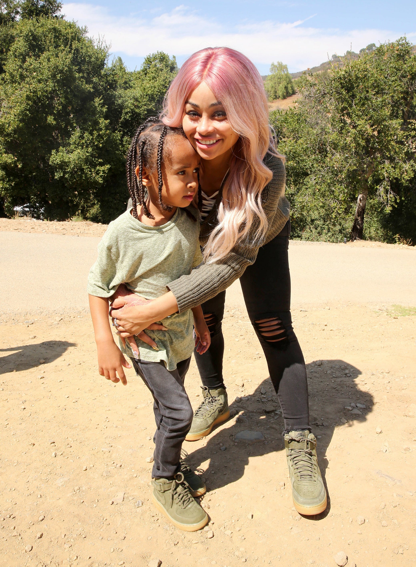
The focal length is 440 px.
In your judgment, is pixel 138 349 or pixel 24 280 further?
pixel 24 280

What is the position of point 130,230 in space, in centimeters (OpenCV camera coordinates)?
(-30, -21, 171)

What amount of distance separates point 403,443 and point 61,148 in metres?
20.1

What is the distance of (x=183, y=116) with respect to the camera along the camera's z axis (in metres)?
1.71

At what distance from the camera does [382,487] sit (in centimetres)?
203

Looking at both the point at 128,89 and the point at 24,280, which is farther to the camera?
the point at 128,89

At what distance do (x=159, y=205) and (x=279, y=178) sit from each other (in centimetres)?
53

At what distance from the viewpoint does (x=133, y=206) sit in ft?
5.74

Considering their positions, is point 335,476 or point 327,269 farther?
point 327,269

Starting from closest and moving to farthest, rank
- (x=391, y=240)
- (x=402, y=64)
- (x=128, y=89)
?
(x=402, y=64), (x=391, y=240), (x=128, y=89)

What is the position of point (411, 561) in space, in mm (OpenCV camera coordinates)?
(780, 1064, 1676)

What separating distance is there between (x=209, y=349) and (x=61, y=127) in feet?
65.9

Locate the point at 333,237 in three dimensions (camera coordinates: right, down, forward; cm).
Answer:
(503, -186, 1756)

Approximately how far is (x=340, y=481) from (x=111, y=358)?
49.5 inches

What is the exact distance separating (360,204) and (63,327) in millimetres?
14194

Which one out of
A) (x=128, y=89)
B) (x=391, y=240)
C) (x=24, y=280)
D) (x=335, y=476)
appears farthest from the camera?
(x=128, y=89)

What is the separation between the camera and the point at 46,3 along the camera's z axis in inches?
973

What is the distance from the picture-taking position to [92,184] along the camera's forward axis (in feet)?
69.6

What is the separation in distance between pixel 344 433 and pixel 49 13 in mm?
29316

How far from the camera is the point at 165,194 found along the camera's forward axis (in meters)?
1.69

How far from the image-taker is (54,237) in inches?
351

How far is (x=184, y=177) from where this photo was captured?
1.68 metres

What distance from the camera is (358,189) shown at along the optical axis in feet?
47.4
